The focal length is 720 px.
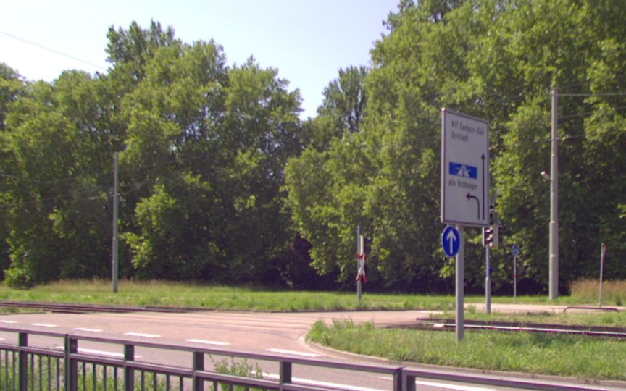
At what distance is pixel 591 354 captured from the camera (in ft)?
37.7

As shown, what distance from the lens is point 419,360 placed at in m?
12.8

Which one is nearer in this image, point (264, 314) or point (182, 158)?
point (264, 314)

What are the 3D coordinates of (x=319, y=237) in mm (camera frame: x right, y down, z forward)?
(518, 2961, 52717)

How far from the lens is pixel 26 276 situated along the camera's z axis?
71.3 m

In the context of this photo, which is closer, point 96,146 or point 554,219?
point 554,219

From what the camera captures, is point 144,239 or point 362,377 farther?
point 144,239

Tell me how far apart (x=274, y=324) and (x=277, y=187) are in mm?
43938

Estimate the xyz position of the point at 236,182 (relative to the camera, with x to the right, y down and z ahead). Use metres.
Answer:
(-6.74, -1.02, 64.95)

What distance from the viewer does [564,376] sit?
35.5 ft

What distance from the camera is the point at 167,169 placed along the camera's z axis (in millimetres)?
66515

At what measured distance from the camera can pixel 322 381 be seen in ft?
36.5

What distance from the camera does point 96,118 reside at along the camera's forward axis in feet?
234

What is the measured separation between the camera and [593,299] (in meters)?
33.7

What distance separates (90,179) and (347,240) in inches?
1172

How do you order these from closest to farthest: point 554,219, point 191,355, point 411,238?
point 191,355, point 554,219, point 411,238

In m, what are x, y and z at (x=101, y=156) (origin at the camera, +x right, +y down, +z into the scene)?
(-20.80, -3.64, 73.36)

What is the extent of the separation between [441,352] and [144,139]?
2229 inches

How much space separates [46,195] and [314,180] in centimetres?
2959

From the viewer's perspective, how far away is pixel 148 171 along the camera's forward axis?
67.6m

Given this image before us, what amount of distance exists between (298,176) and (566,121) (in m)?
20.1

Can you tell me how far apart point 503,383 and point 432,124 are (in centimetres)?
3896

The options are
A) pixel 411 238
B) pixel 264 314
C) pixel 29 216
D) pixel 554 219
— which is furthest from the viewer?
pixel 29 216
